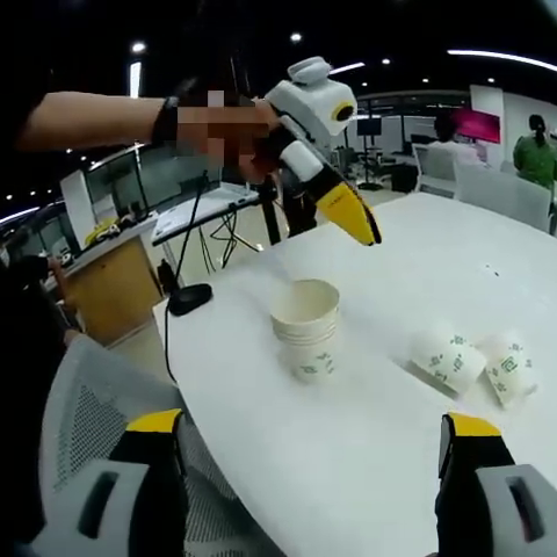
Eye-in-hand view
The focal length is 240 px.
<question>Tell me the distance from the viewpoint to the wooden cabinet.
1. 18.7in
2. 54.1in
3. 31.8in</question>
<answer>2. 54.1in</answer>
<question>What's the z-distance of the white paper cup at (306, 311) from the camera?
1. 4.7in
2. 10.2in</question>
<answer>2. 10.2in</answer>
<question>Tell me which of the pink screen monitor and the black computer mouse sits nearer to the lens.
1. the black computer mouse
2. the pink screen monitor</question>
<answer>1. the black computer mouse</answer>
